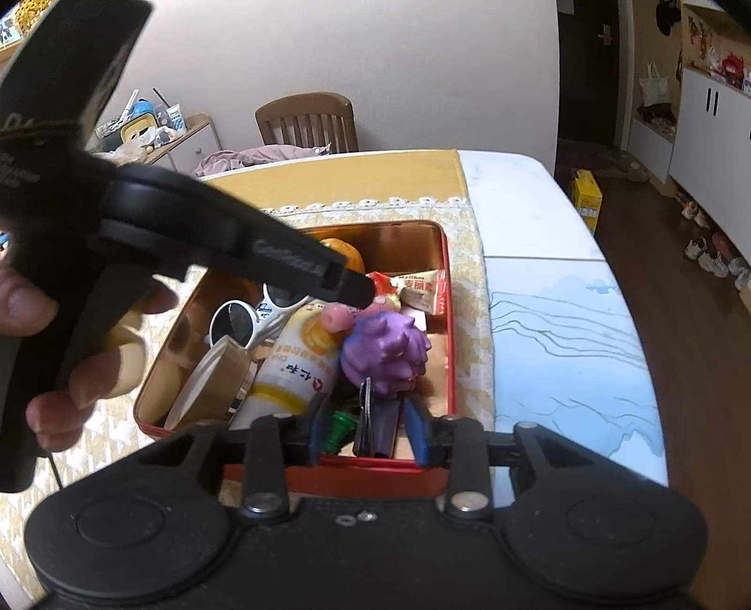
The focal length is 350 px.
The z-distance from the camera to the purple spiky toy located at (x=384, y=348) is 7.4 in.
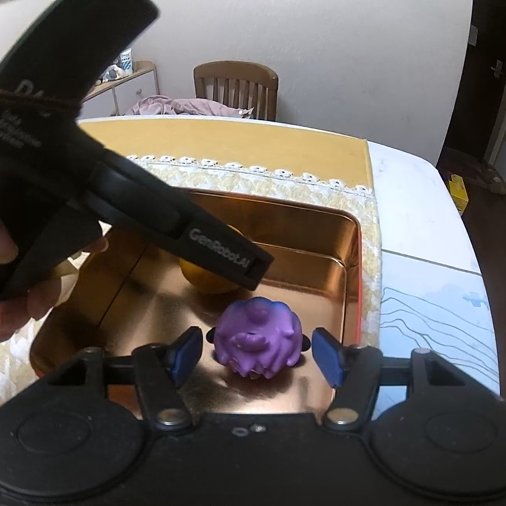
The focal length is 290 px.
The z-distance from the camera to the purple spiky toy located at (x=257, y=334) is 5.6 in.
